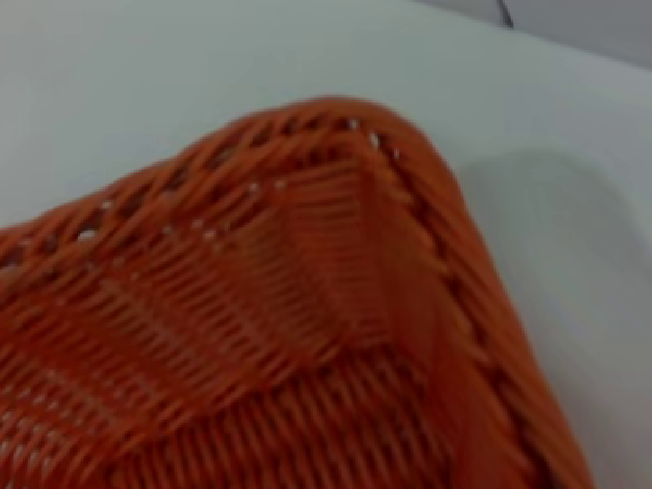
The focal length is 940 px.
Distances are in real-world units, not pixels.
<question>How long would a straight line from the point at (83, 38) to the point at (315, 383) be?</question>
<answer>20.7 cm.</answer>
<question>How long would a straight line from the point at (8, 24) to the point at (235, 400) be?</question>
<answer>23.7 cm.</answer>
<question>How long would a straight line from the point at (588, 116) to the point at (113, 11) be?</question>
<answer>21.8 cm.</answer>
